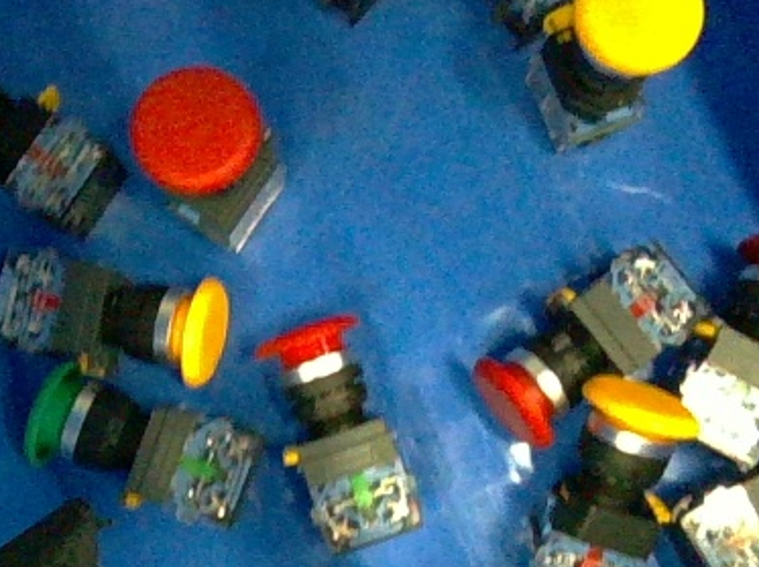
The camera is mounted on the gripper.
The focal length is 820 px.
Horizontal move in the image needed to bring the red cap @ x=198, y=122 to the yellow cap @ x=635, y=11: right.
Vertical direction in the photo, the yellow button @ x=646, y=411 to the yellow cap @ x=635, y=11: up.
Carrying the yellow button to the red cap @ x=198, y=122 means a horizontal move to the left in the frame.
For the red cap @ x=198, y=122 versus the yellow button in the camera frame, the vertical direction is up.
